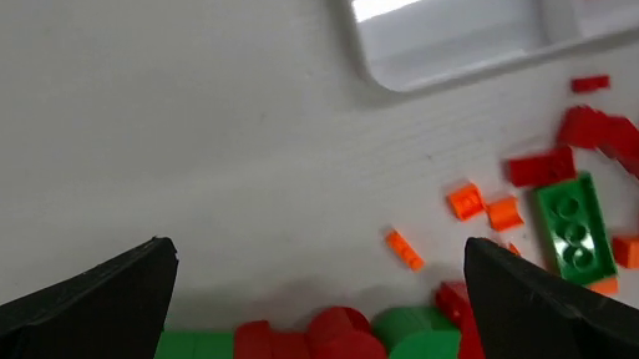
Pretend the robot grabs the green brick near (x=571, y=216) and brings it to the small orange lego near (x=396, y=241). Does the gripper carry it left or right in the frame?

left

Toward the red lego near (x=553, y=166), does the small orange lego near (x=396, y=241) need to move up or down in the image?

up

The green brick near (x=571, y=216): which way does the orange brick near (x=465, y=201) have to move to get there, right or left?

right

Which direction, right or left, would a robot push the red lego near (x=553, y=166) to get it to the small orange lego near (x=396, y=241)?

left

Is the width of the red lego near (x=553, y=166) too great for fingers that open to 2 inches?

no

